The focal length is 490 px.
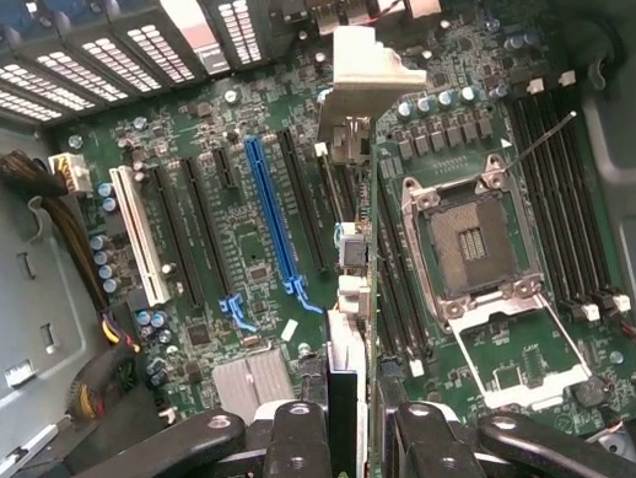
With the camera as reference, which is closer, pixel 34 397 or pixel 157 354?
pixel 34 397

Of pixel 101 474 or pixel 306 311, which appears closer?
pixel 101 474

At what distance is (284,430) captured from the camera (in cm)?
9.8

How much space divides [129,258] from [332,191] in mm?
134

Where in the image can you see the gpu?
[345,338]

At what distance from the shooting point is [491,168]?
305mm

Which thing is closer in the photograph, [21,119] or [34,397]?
[34,397]

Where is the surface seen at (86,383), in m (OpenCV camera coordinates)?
(-0.114, 0.072, 0.239)

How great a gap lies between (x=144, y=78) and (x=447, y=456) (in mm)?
249

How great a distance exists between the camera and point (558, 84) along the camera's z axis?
0.289 meters

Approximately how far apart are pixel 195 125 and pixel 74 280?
4.65 inches

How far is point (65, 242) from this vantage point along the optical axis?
0.940 ft

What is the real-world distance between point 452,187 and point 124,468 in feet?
0.845

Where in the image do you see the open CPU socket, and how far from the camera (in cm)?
[470,241], 30.6 cm

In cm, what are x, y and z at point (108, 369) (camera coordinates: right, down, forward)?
(-10.7, 6.6, 24.7)

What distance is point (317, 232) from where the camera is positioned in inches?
11.84

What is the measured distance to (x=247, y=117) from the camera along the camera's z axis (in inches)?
11.83

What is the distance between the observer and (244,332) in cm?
30.7

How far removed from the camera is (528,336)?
31.3 centimetres
